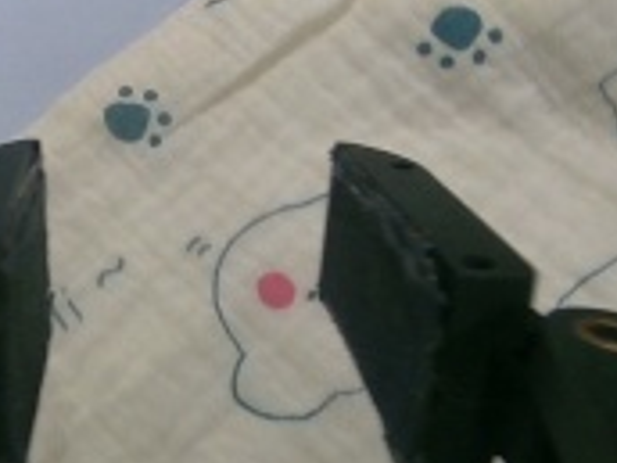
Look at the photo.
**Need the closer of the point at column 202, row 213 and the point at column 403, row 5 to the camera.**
point at column 202, row 213

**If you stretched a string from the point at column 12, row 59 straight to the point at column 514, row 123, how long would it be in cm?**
12

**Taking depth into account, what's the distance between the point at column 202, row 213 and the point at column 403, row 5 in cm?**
8

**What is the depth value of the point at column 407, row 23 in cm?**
21

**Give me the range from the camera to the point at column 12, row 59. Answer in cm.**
19

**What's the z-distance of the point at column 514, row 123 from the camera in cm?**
20

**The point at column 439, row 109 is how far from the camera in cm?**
20

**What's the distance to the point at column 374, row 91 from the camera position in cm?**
20

